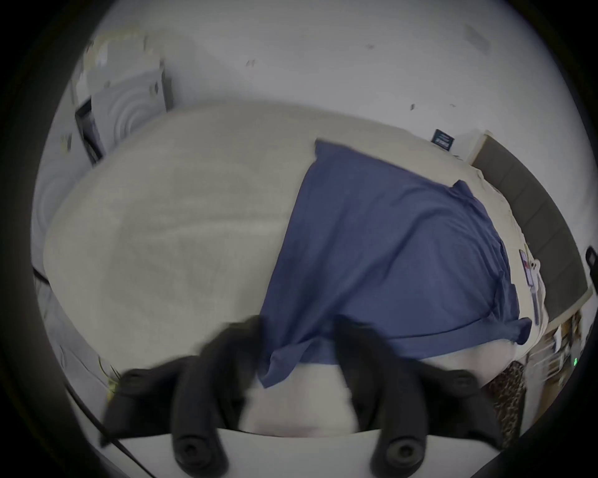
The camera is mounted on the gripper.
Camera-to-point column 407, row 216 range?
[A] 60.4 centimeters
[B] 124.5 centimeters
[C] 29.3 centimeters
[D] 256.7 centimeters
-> C
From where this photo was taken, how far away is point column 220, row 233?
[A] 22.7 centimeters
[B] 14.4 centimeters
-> A
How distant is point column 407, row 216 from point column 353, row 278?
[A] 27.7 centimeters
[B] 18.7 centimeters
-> B
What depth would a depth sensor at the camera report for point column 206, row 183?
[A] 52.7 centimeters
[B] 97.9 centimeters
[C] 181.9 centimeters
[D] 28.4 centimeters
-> D
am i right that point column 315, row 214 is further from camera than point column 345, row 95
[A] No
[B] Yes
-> A
